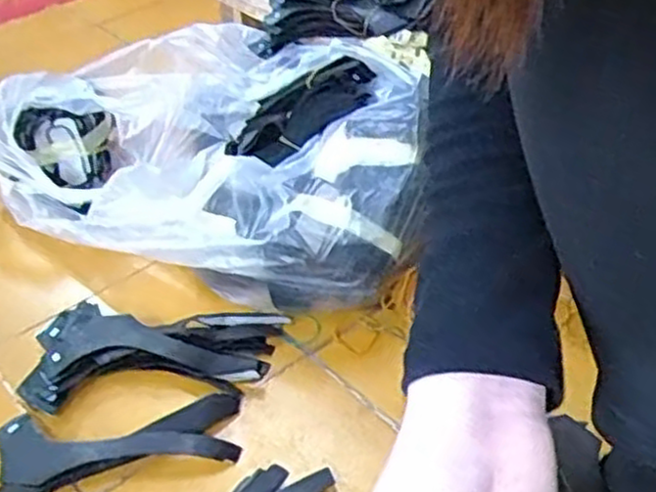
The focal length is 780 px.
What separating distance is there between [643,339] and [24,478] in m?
0.43

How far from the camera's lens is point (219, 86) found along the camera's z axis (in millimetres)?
847

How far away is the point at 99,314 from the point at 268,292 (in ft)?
0.49

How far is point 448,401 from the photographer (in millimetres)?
303

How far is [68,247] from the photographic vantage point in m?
0.77

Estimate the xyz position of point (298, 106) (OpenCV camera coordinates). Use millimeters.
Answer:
(-29, -134, 743)

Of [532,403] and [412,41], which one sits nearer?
[532,403]

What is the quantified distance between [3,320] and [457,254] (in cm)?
50.6

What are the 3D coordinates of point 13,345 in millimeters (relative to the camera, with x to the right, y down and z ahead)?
(-277, 88, 693)

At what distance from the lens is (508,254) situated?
32.9cm

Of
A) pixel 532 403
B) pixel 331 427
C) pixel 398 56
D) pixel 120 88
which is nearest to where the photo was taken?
pixel 532 403

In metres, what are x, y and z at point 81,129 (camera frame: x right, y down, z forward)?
(-0.271, -0.129, 0.861)

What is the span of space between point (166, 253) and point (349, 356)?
0.609 ft

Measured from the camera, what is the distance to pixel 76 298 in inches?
28.62

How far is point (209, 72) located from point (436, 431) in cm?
64.1

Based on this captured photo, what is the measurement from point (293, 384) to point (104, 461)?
152 mm

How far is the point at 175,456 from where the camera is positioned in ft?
1.90

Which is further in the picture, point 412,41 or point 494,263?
point 412,41

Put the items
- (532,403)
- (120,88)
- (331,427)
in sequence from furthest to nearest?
(120,88) → (331,427) → (532,403)

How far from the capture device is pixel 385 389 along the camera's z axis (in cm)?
61.0

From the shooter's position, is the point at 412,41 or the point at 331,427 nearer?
the point at 331,427

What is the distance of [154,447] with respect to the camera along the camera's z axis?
58.3 cm

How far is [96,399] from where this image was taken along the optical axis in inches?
24.37
